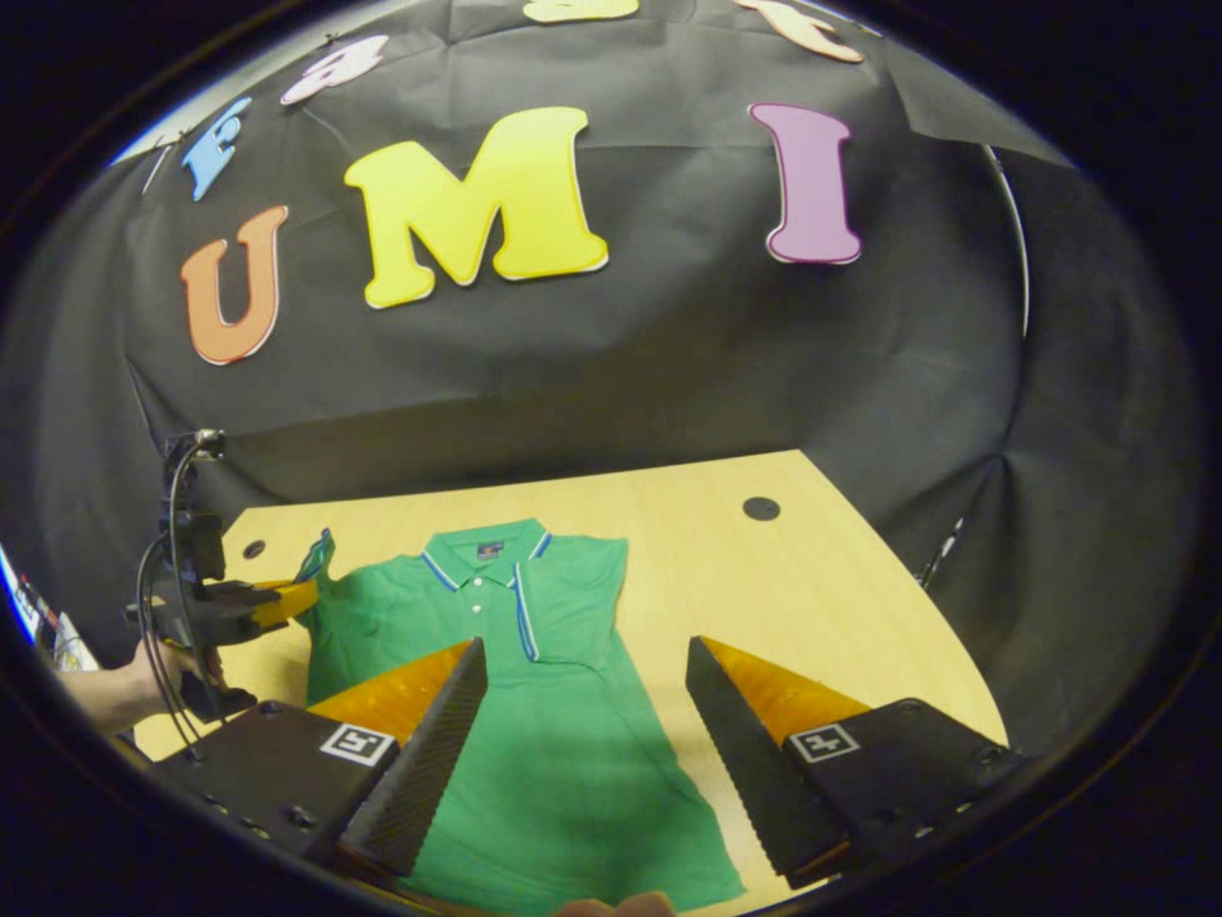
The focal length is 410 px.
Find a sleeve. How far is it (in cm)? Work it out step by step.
Pixel: (569, 581)
Opposite edges: (516, 597), (616, 603)
Apparent span = √((616 − 516)² + (603 − 597)²) = 100 px
True span ≈ 11.2 cm
Depth = focal length × true span / apparent span = 410 × 11.2 / 100 = 45.9 cm
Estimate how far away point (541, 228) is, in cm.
42.6
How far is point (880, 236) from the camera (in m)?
0.388
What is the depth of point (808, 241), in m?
0.414
